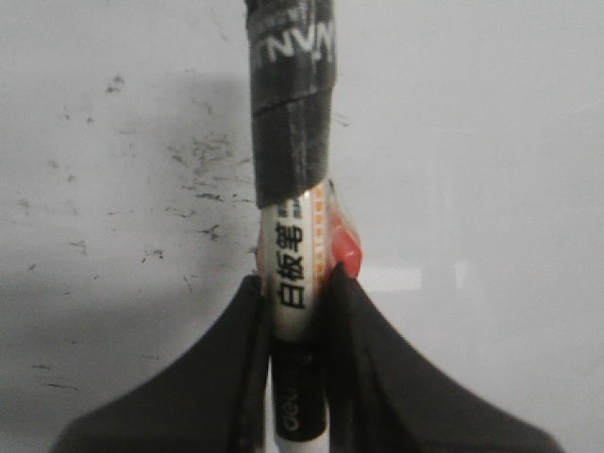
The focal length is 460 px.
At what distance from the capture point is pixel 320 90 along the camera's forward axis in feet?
0.316

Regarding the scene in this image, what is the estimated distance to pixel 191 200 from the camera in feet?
0.584

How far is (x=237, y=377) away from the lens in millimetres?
73

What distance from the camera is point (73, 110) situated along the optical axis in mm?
158

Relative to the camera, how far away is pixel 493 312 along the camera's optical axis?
8.70 inches

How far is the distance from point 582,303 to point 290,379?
0.176 m

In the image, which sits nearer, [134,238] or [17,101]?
[17,101]

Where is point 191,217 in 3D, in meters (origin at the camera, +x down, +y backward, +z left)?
(0.005, -0.181, 0.044)

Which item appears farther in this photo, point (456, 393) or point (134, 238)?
point (134, 238)

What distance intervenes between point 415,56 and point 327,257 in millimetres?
88

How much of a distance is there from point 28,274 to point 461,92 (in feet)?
0.592

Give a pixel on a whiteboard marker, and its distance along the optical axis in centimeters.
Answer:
[295,264], 10.6 centimeters

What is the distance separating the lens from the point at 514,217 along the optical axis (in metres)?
0.198

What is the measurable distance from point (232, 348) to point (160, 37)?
0.109 meters

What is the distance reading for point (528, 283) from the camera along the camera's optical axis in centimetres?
21.5

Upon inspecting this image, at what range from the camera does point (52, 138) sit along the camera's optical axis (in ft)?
0.531

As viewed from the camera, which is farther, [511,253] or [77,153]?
[511,253]

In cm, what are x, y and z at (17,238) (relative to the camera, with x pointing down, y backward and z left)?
(1.2, -17.7, 10.8)
